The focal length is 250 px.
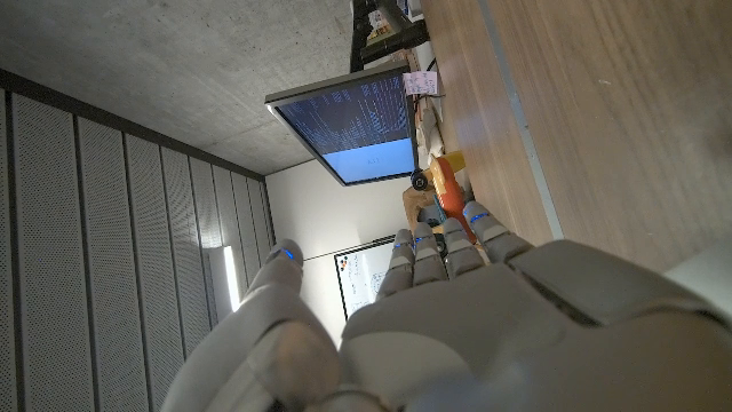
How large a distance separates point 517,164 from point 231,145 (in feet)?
6.819

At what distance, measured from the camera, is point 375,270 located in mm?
2033

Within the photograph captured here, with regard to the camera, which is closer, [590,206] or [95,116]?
[590,206]

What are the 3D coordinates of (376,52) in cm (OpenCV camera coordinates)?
(2.4, -38.8, 64.1)

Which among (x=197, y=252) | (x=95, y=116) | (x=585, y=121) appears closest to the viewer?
(x=585, y=121)

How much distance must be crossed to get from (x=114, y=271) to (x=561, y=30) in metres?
1.710

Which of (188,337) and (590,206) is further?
(188,337)

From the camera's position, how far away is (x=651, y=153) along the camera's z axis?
5.06 inches

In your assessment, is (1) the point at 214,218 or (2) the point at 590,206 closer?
(2) the point at 590,206

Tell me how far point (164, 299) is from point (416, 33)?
5.442 ft

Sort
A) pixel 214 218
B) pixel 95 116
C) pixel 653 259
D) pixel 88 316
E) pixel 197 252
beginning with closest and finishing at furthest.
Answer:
1. pixel 653 259
2. pixel 88 316
3. pixel 95 116
4. pixel 197 252
5. pixel 214 218

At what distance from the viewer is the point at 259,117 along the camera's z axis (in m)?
1.684

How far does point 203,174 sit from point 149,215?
51.5 centimetres

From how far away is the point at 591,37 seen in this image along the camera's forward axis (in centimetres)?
14.6

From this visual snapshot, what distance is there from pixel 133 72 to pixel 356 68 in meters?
1.113

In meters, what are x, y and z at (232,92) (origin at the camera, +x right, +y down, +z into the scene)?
(-0.755, -0.654, 1.424)

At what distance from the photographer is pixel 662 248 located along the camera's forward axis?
136mm

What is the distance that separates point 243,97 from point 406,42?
122.9 centimetres

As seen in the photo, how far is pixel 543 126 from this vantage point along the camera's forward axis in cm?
21.6

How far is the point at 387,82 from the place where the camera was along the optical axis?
0.609m

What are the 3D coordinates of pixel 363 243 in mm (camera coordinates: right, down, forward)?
(-37, 203, 2291)

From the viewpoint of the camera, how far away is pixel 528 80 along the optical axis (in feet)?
0.728

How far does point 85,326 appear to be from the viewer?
3.456 ft
